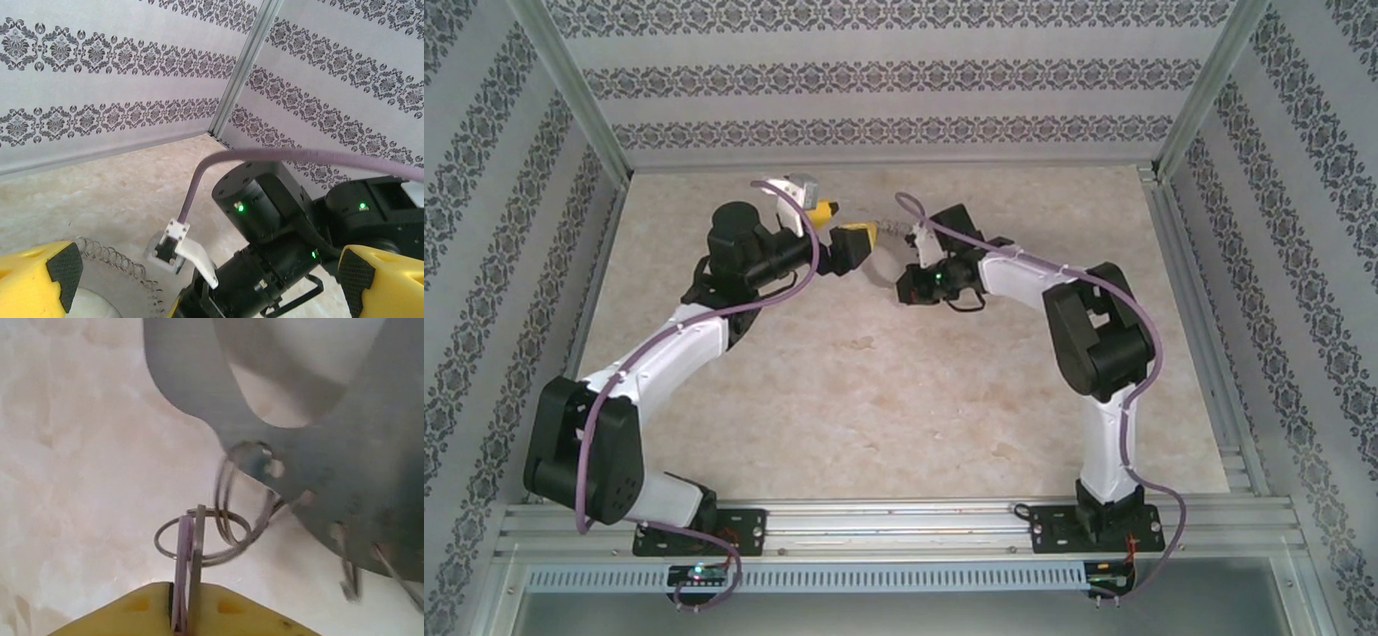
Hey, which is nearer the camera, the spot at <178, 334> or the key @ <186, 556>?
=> key @ <186, 556>
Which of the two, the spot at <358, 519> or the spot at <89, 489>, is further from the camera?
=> spot at <89, 489>
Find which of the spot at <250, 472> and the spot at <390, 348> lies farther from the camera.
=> spot at <250, 472>
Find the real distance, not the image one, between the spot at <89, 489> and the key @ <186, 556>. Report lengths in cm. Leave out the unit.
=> 9.0
